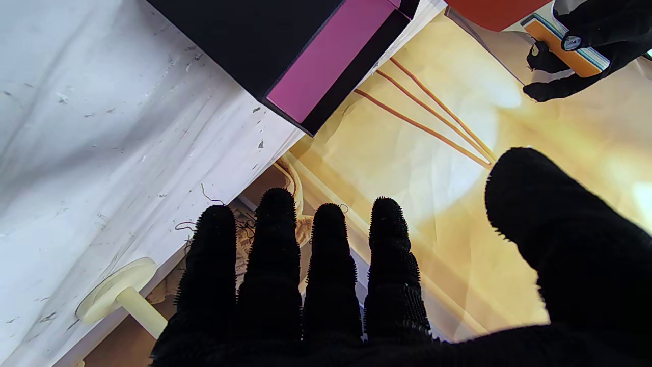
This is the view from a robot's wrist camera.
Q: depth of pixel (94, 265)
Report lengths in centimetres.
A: 25.5 centimetres
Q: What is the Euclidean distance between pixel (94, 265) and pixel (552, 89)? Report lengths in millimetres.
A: 521 millimetres
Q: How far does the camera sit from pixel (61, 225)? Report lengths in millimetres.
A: 184 millimetres
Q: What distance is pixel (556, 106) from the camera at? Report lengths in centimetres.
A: 76.9 centimetres
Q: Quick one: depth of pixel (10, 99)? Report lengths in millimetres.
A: 110 millimetres
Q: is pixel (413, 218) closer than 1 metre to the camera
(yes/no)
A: Yes
